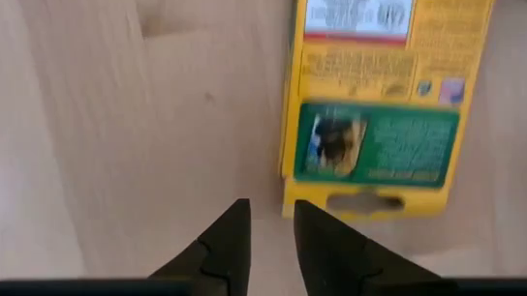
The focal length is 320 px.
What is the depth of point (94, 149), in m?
0.133
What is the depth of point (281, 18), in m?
0.129
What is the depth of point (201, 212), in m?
0.138
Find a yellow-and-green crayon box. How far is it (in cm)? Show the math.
Position in the image: (388, 41)
Endpoints: (285, 94), (469, 107)
Size in the image = sqrt((469 - 285)^2 + (107 - 94)^2) = 184 px
True size ≈ 7.0 cm
Depth = focal length * true size / size in the image = 320 * 7.0 / 184 = 12.2 cm
